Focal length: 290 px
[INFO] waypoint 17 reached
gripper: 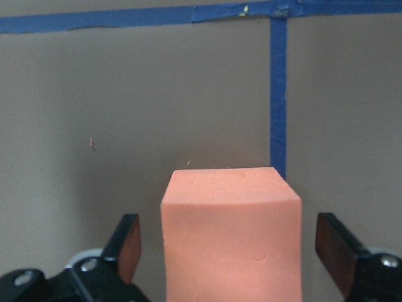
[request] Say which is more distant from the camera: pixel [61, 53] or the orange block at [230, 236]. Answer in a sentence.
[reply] Pixel [61, 53] lies farther out.
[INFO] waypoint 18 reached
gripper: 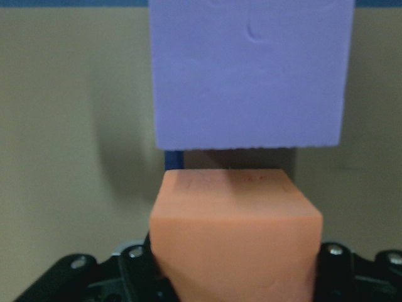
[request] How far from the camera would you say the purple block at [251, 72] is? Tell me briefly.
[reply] Roughly 8.9cm.
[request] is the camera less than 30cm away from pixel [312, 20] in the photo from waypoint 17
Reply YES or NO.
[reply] YES
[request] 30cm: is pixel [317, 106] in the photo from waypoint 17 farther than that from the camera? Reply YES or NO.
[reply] NO
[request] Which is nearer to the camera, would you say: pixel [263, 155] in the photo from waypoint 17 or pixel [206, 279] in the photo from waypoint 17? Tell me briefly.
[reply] Closer: pixel [206, 279] in the photo from waypoint 17
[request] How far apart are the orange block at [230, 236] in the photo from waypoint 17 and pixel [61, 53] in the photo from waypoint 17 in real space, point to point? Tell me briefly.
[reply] ~12.4cm
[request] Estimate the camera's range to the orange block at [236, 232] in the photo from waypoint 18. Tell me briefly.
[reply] Around 10.5cm.
